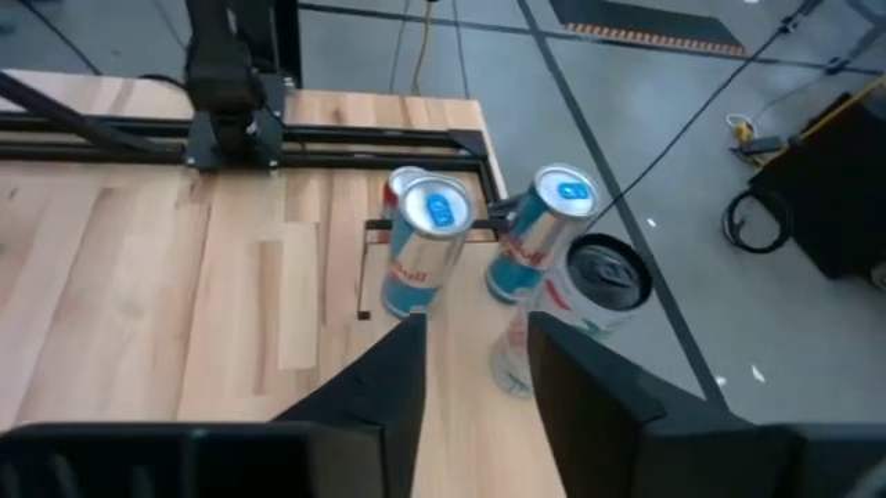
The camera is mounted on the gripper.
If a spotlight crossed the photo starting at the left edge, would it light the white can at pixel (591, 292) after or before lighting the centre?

after

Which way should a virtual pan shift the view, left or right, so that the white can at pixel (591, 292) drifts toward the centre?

right

